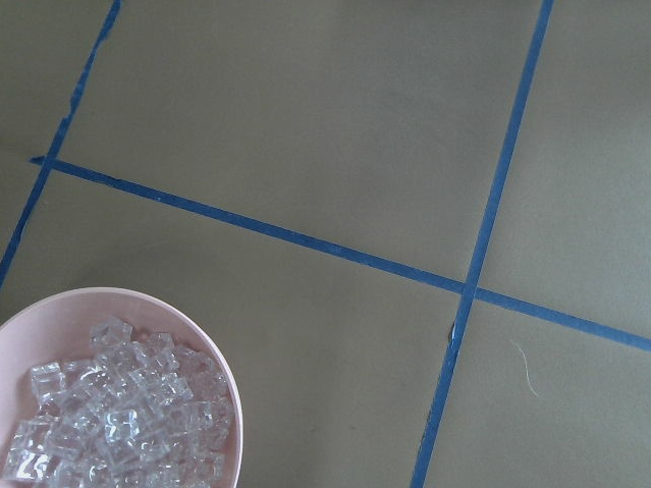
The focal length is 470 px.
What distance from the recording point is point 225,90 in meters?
0.446

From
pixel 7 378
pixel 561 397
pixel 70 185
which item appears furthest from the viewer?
pixel 70 185

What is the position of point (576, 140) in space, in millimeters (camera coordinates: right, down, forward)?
(227, -94, 425)

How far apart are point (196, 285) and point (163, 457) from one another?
139mm

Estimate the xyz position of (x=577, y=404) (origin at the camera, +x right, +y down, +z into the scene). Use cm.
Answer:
(20.9, 13.3, 39.0)

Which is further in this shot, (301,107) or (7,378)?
(301,107)

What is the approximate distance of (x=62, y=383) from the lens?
0.364 metres

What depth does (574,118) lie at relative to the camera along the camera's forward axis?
429 millimetres

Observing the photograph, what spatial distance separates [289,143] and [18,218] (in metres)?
0.259

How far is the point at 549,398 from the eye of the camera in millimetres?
391

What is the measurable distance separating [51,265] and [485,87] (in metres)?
0.429

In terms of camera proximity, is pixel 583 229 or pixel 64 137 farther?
pixel 64 137

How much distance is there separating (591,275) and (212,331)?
33.1cm

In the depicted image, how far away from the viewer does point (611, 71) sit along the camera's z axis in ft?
1.426

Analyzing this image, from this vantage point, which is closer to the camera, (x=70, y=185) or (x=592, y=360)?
(x=592, y=360)

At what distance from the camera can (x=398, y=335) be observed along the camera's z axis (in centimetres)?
40.4

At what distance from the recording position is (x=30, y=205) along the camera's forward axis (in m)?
0.435

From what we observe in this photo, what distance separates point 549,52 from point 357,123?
193 mm

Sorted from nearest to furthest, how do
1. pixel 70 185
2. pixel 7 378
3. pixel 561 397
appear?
pixel 7 378 → pixel 561 397 → pixel 70 185

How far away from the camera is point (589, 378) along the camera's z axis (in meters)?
0.393

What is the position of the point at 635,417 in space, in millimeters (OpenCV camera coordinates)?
(255, 143, 387)

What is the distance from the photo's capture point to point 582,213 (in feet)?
1.360

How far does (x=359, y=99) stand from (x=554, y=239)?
216mm
